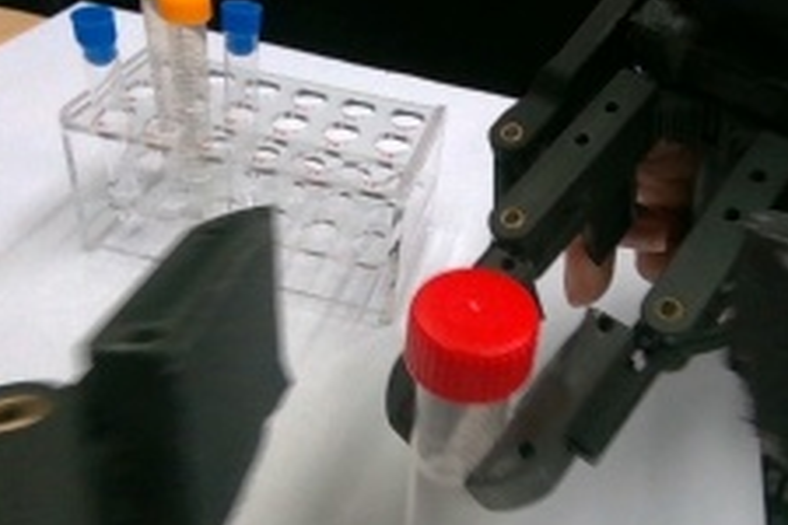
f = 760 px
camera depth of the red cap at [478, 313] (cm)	12
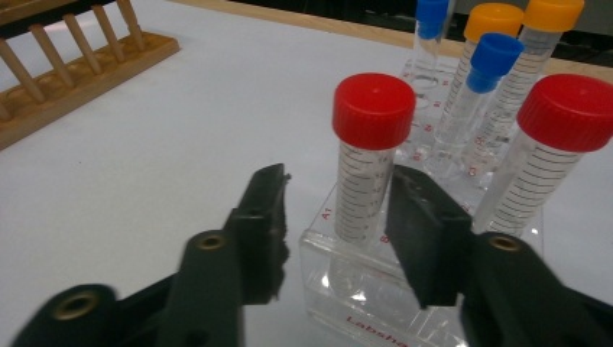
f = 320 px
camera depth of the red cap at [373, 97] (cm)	7
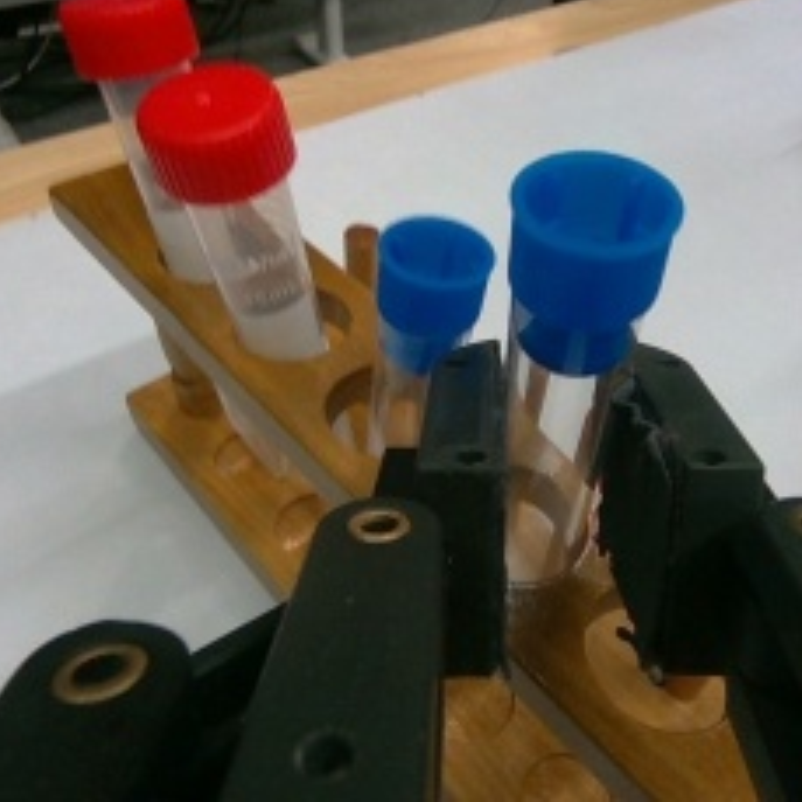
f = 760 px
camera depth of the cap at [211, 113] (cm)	11
